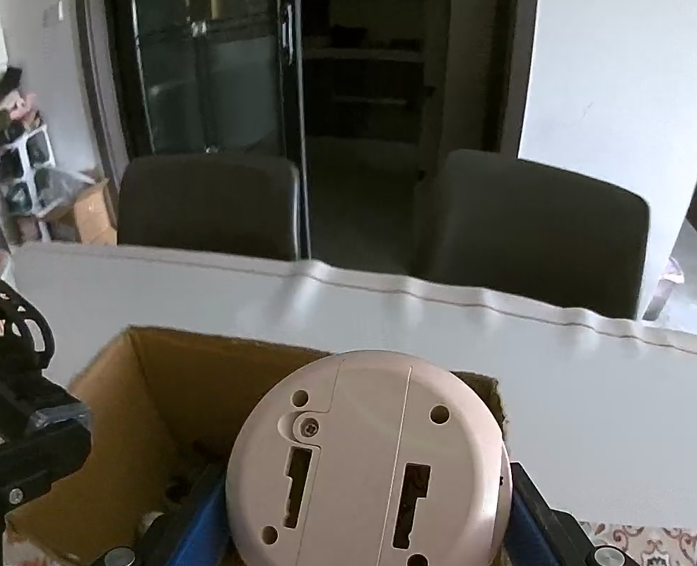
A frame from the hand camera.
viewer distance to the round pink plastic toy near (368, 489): 85 mm.
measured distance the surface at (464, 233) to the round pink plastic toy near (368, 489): 648 mm.
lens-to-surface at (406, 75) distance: 2920 mm.
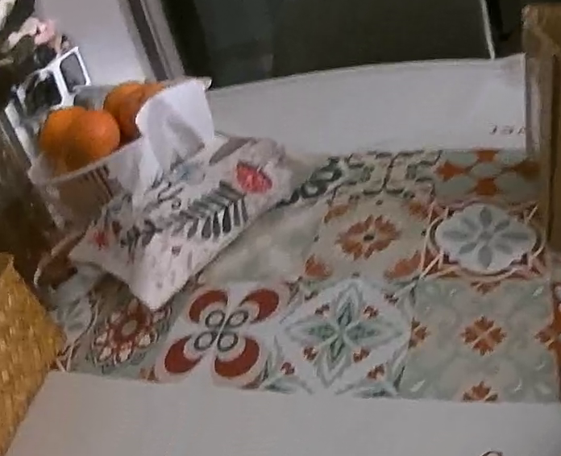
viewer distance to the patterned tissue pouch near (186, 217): 411 mm.
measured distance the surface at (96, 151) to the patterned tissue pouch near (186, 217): 197 mm.
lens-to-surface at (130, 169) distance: 400 mm.
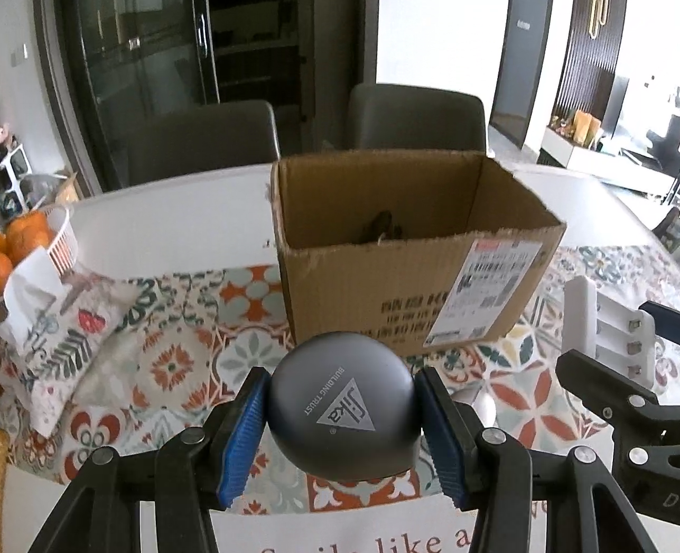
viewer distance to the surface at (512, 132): 3044 mm.
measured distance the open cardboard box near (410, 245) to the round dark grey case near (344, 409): 131 mm.
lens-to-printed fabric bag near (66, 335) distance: 268 mm.
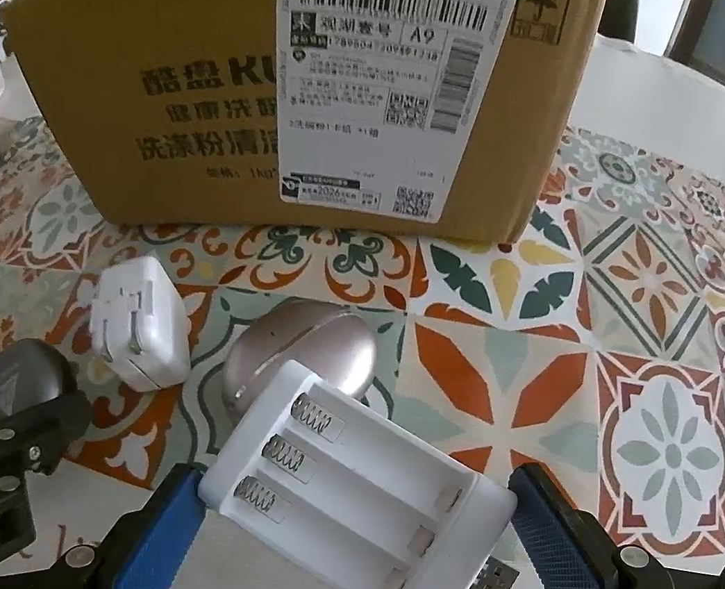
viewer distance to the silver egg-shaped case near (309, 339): 155 mm.
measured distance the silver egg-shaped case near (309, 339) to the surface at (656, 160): 314 mm.
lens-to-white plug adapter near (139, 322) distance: 142 mm.
